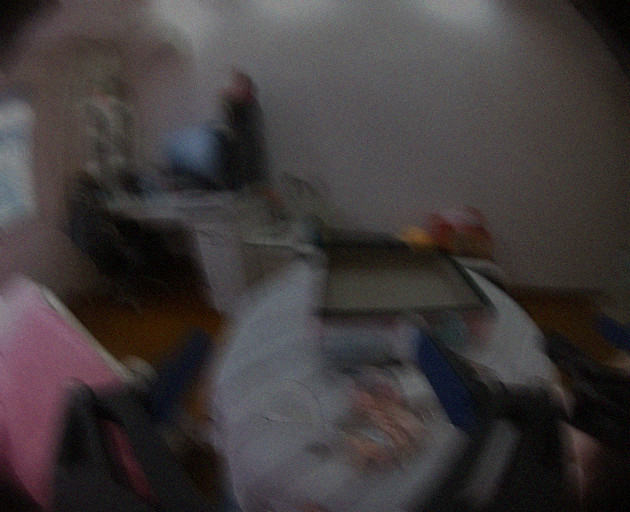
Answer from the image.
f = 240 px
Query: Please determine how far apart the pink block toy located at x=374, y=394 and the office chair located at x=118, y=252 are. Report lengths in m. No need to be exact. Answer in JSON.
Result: {"estimate_m": 1.8}
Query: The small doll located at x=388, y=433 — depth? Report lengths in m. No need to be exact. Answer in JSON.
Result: {"estimate_m": 0.2}
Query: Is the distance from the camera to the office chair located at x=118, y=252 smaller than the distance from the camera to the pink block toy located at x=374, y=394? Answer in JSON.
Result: {"estimate": false}
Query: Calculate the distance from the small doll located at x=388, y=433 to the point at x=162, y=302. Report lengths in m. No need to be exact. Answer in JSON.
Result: {"estimate_m": 1.9}
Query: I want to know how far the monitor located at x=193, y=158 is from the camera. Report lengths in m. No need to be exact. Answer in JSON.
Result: {"estimate_m": 1.5}
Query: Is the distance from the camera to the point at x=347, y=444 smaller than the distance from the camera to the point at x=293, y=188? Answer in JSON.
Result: {"estimate": true}
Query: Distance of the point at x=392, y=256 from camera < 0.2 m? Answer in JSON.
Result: {"estimate": false}
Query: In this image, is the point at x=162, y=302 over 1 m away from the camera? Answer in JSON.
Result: {"estimate": true}
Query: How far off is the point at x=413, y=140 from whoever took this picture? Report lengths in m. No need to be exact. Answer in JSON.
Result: {"estimate_m": 1.3}
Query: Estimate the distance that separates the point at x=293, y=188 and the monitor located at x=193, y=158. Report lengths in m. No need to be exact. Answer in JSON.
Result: {"estimate_m": 0.8}
